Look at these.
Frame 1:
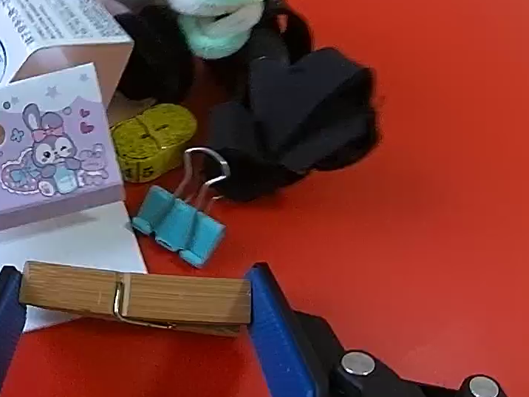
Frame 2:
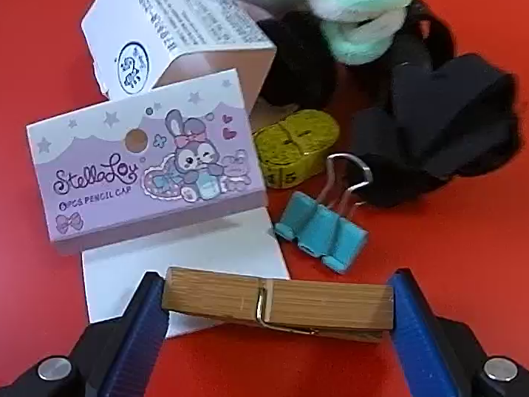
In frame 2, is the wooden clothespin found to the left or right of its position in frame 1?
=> right
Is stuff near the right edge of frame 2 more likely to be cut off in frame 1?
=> no
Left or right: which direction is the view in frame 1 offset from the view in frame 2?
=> right
